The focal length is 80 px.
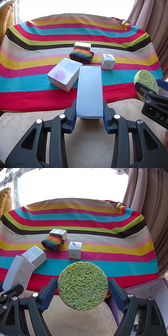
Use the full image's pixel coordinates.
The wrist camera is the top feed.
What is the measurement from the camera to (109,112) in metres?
0.08

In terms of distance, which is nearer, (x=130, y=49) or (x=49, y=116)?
(x=49, y=116)

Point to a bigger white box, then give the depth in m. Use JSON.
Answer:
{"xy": [64, 73], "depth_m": 0.198}

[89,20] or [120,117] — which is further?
[89,20]

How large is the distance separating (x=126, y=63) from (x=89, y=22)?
41.0 centimetres

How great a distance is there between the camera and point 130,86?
0.769 feet

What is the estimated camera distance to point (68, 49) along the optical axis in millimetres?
336

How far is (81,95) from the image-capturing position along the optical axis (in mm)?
104

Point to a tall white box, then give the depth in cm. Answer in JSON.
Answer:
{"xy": [89, 90], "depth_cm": 10.5}

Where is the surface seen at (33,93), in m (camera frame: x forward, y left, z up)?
(0.191, 0.142, -0.028)

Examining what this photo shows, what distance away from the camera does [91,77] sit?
4.48 inches

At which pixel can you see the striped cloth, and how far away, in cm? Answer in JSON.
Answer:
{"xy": [40, 83], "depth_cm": 21.5}

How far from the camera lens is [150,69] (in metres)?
0.33

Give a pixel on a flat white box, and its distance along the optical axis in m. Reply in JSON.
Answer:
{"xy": [82, 45], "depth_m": 0.289}

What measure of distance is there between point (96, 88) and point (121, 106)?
0.12 metres

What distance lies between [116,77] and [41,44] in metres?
0.40

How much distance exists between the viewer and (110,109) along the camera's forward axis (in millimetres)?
90

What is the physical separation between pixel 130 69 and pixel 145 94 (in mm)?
239

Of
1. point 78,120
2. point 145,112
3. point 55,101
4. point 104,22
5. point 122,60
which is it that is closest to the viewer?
point 145,112

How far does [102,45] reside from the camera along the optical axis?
39.5 cm

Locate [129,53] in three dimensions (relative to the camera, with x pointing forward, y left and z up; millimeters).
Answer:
(390, -265, 183)

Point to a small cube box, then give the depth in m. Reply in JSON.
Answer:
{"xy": [107, 61], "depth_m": 0.244}
